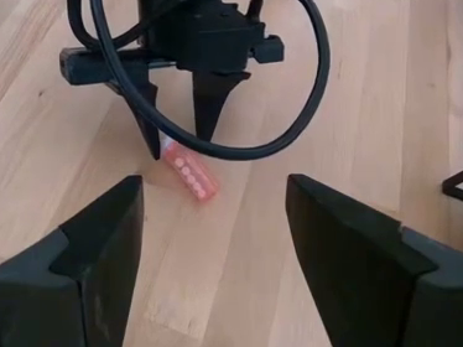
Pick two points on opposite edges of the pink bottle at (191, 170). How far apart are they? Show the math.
Physical size: about 6.7 cm
Edge pixels: (164, 138), (213, 196)
Apparent size = sqrt((213 - 164)^2 + (196 - 138)^2) = 76 px
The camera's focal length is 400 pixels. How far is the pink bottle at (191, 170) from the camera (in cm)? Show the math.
Distance = focal length * physical size / apparent size = 400 * 6.7 / 76 = 35.3 cm
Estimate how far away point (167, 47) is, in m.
0.294
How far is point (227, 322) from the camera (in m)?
0.300
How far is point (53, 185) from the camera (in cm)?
33.6
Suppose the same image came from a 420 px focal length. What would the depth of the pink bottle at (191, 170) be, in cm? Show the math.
Distance = focal length * physical size / apparent size = 420 * 6.7 / 76 = 37.0 cm
